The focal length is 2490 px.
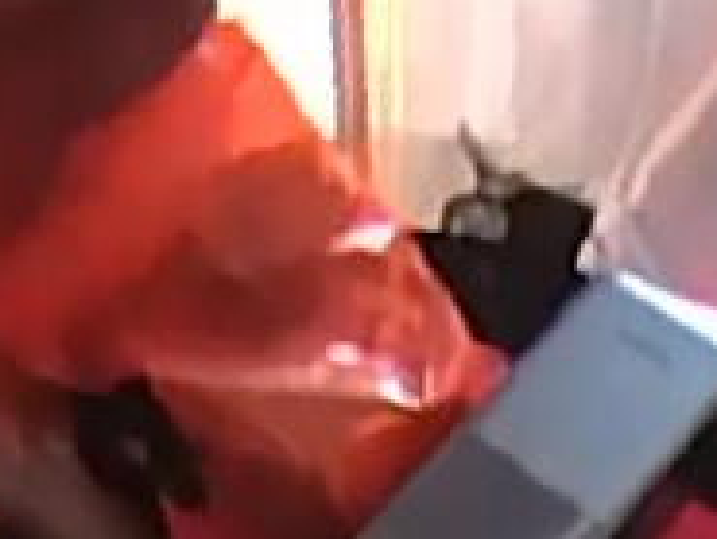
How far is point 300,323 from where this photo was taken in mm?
715

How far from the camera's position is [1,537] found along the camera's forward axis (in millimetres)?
640

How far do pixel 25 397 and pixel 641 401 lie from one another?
0.554ft

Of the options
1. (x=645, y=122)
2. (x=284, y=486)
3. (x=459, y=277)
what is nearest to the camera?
(x=284, y=486)

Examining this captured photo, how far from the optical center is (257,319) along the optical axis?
711mm

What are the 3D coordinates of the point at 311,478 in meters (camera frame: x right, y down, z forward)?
(-0.013, 0.057, 0.684)

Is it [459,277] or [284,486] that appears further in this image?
[459,277]

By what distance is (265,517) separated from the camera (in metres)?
0.694

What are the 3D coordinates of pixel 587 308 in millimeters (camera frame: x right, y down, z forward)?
(65, 11, 708)

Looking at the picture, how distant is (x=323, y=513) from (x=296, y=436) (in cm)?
2.3

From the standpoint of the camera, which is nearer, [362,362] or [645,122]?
[362,362]

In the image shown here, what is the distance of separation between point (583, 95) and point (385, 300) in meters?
0.453

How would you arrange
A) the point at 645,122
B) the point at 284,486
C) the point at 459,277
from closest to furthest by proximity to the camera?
the point at 284,486, the point at 459,277, the point at 645,122

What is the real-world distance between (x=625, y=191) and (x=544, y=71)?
0.441ft

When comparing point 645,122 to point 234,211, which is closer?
point 234,211

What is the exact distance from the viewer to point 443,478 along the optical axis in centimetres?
64.6

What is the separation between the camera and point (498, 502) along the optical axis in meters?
0.650

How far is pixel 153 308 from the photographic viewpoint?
697 mm

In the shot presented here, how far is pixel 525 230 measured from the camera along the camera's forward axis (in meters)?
0.755

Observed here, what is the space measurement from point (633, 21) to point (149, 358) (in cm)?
48.3

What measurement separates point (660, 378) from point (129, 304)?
14.9 centimetres

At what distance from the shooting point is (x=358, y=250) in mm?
721

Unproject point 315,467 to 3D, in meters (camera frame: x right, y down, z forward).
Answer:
(-0.012, 0.054, 0.685)
